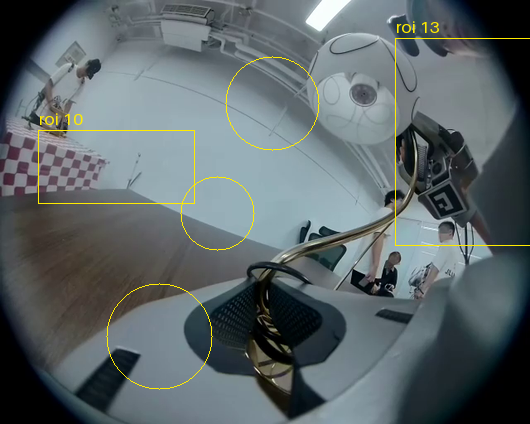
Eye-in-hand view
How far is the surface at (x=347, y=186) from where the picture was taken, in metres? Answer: 2.36 m.
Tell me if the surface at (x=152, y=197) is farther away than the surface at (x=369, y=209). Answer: No.
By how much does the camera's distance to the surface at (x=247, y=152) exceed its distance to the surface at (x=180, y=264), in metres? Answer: 1.41 m.
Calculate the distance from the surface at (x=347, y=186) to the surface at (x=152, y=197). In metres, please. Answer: 3.41 m.
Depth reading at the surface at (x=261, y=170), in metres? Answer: 1.72 m.
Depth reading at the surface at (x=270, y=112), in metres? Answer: 1.66 m.
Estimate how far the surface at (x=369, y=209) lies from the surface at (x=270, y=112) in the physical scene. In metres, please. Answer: 3.36 m.
